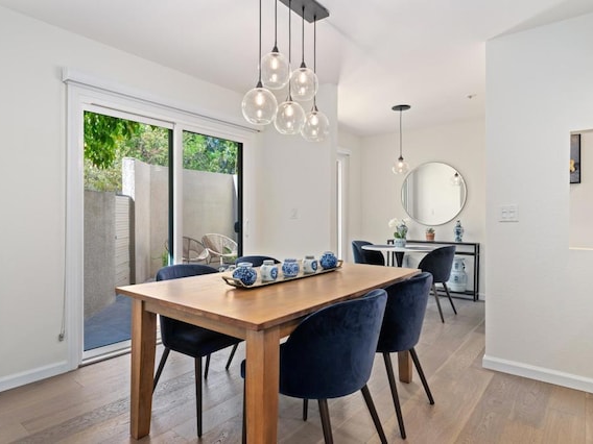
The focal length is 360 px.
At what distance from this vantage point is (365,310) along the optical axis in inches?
57.4

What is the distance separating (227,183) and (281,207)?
65cm

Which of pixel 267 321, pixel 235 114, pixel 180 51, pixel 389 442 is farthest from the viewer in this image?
pixel 235 114

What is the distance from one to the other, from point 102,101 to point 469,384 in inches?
131

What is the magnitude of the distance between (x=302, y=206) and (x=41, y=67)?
247cm

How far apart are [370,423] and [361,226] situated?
425 cm

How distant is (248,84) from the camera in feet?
11.9

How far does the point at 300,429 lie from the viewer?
1903 millimetres

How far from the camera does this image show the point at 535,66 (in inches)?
102

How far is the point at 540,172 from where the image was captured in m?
2.57

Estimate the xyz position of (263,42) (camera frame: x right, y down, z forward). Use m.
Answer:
(-0.25, -1.38, 2.79)

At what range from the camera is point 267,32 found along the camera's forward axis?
8.69ft

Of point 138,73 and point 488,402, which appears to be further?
point 138,73

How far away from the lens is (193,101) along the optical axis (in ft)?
11.3

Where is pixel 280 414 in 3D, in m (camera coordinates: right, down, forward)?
(-0.09, 1.09, 2.06)

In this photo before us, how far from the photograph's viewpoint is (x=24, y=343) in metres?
2.39

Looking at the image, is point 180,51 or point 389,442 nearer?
point 389,442

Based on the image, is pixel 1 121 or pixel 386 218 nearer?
pixel 1 121

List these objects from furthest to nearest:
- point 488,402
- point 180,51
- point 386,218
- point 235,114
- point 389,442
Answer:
1. point 386,218
2. point 235,114
3. point 180,51
4. point 488,402
5. point 389,442

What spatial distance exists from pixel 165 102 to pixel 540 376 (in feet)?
11.7

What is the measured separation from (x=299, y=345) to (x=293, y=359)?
0.07 meters

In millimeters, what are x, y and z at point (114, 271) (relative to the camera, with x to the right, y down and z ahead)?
(-1525, 414, 3001)

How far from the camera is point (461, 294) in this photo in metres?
5.03
